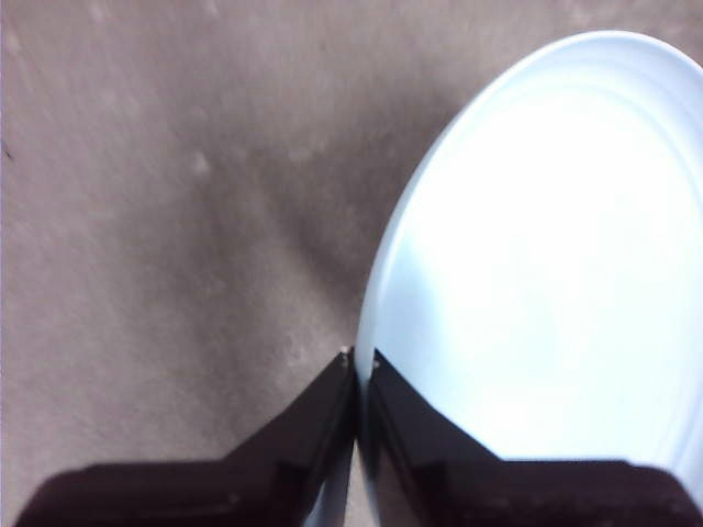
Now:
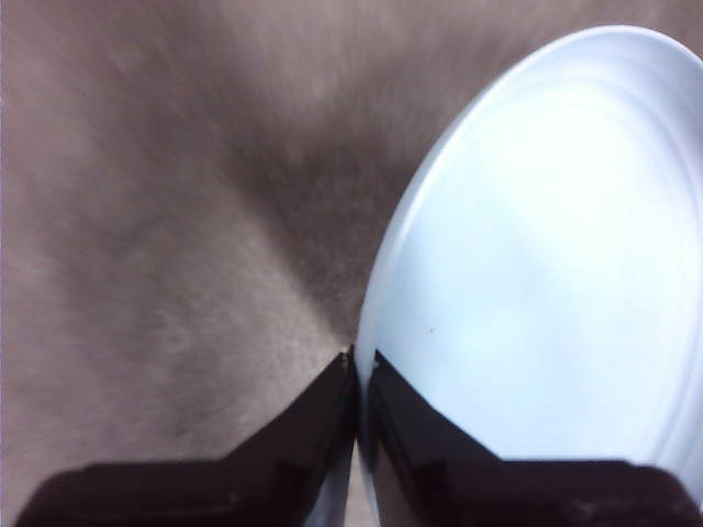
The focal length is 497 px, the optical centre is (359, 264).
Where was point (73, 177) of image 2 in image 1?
[241, 227]
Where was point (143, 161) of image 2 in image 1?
[291, 224]
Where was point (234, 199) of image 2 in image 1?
[351, 261]
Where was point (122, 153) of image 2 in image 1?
[278, 216]
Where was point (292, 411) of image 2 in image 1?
on the gripper
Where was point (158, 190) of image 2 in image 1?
[298, 246]
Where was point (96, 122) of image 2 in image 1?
[265, 193]
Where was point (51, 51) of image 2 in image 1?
[244, 141]
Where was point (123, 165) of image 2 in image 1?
[277, 224]
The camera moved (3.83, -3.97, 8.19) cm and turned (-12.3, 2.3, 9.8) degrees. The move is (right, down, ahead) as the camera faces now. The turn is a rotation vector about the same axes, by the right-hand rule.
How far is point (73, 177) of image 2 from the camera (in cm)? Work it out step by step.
In image 1: (241, 227)
Lens distortion: small
With the camera's turn undone = (241, 227) rotated by (12.3, -2.3, -9.8) degrees = (201, 140)
Parallax in x = 201 - 73 = 128 px
Pixels from centre = 201 - 359 = -158 px
Depth = (focal length · move right - pixels from centre · move ahead) / parallax = (497 · 3.83 - (-158) · 8.19) / 128 = (1903.51 - (-1294.02)) / 128 = 3197.53 / 128 = 25.0 cm
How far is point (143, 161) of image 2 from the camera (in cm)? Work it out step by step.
In image 1: (291, 224)
Lens distortion: small
With the camera's turn undone = (291, 224) rotated by (12.3, -2.3, -9.8) degrees = (252, 128)
Parallax in x = 252 - 143 = 109 px
Pixels from centre = 252 - 359 = -107 px
Depth = (focal length · move right - pixels from centre · move ahead) / parallax = (497 · 3.83 - (-107) · 8.19) / 109 = (1903.51 - (-876.33)) / 109 = 2779.84 / 109 = 25.5 cm
